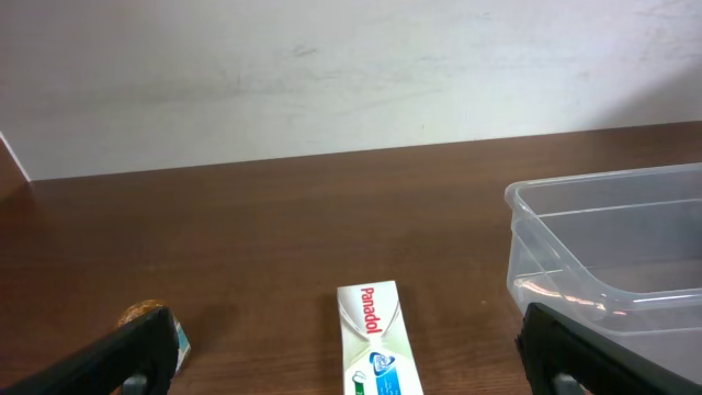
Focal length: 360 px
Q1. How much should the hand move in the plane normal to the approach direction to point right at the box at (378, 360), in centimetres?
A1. right: 1.9 cm, then down: 13.0 cm

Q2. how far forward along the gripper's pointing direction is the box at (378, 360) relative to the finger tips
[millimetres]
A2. about 96 mm

